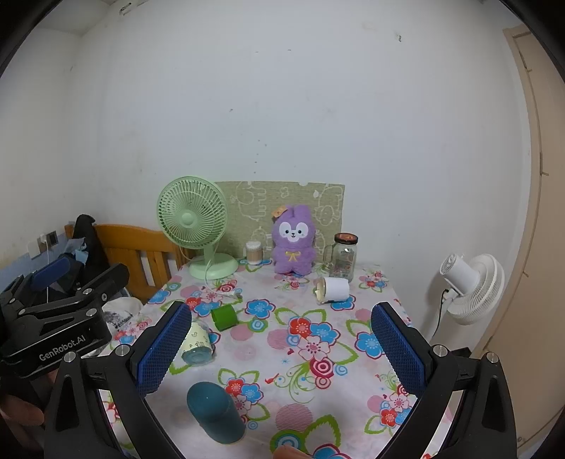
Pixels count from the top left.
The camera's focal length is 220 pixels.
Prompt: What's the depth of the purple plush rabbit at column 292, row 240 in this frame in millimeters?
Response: About 669 mm

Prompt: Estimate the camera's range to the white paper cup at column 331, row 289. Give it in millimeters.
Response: About 523 mm

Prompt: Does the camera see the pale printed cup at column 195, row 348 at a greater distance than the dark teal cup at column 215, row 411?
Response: Yes

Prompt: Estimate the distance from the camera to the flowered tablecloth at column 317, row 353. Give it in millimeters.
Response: About 390 mm

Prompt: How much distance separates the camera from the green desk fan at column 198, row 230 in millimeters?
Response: About 566 mm

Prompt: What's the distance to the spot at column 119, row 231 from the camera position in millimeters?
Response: About 785 mm

